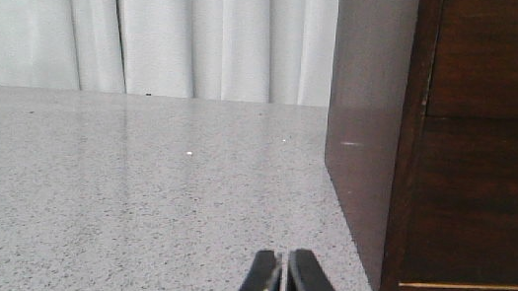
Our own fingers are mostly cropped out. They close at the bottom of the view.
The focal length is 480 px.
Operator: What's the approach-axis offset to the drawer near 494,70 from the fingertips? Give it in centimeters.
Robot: 15.4 cm
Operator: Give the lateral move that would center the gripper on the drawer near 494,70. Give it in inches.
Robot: right 4.4 in
